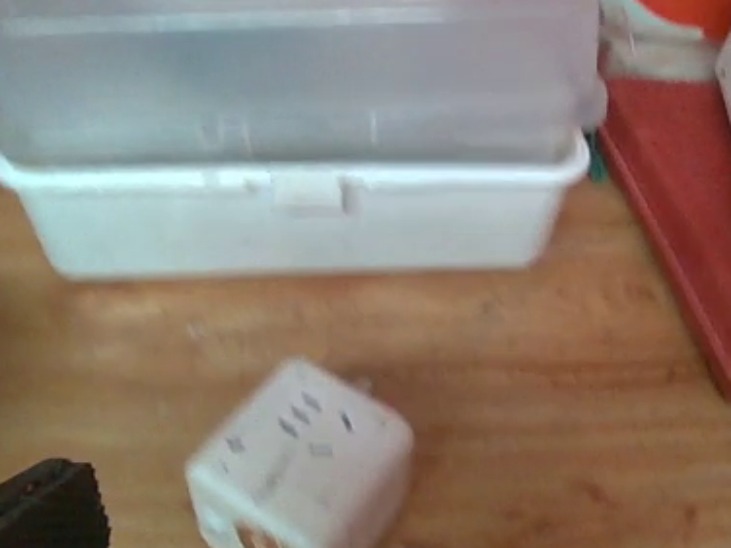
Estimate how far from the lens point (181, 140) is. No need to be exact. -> Approximately 32 cm.
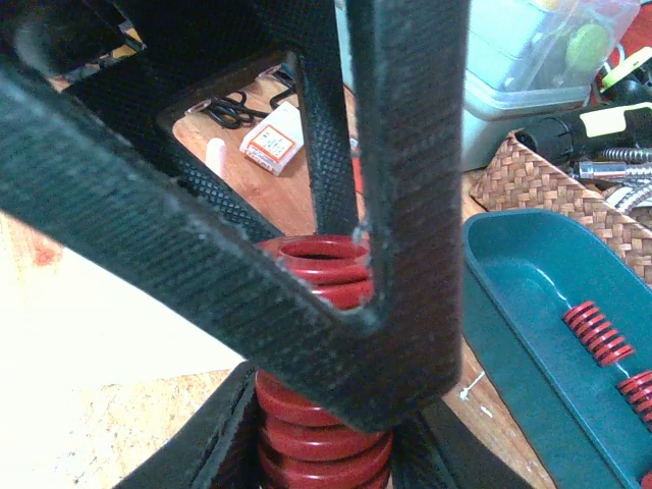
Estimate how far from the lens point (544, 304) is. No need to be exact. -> Approximately 37 cm.
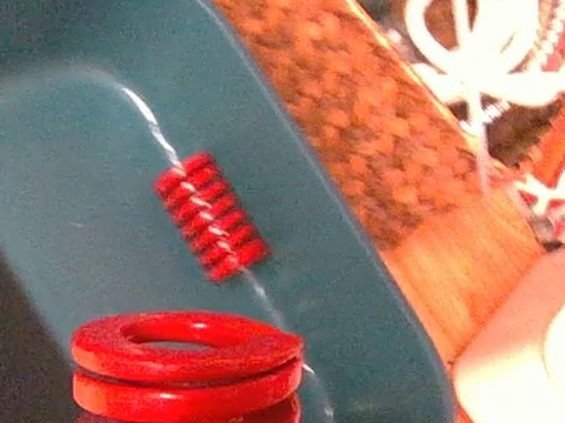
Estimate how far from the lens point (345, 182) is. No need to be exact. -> Approximately 32 cm.
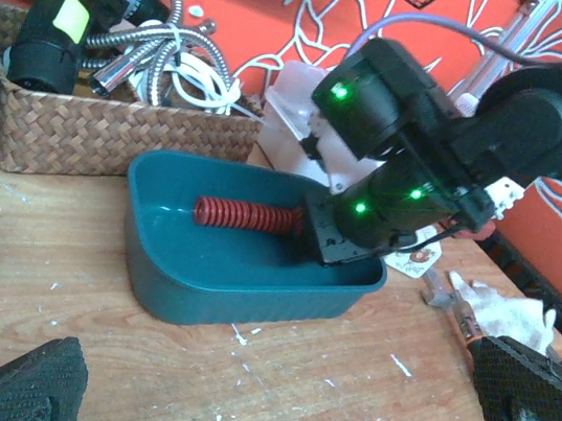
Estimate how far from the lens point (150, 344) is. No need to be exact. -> Approximately 30 cm.
